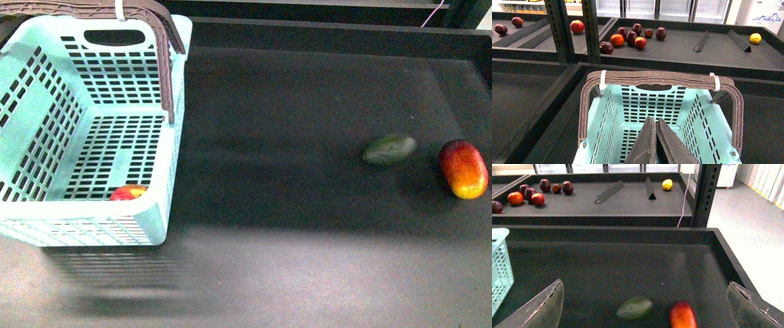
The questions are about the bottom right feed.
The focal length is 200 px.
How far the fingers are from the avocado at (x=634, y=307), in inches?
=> Straight-line range from the fingertips to the avocado at (x=634, y=307): 17.1 in.
